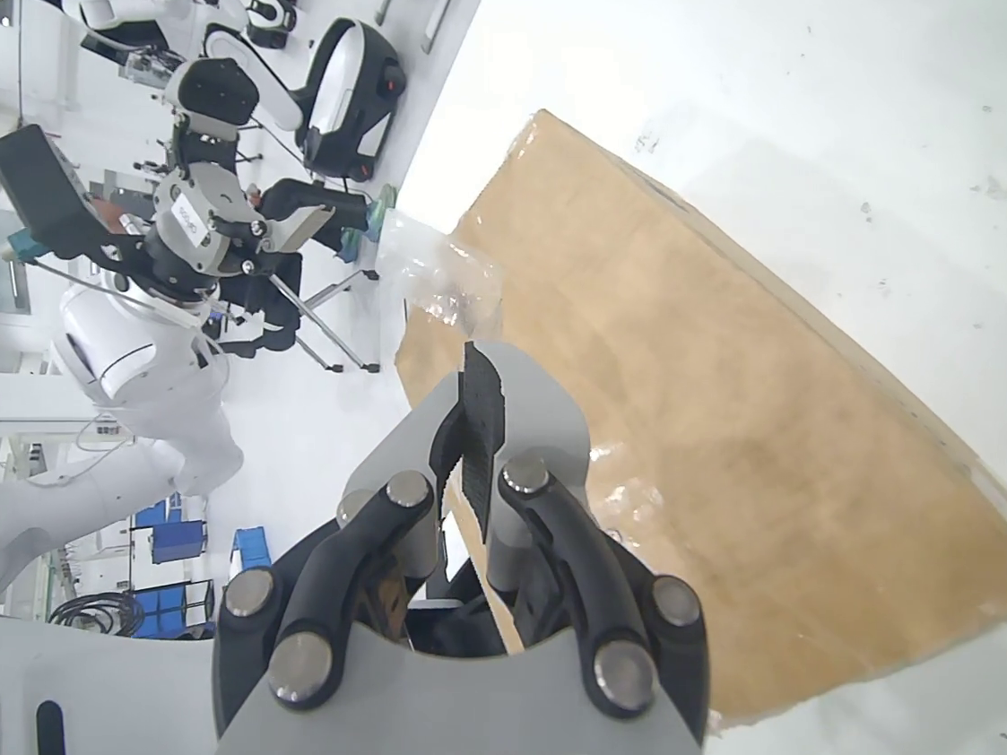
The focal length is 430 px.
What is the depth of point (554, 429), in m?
0.095
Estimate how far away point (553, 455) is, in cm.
9.4
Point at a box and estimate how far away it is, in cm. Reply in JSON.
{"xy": [724, 474], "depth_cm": 16.7}
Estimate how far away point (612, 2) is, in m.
0.403
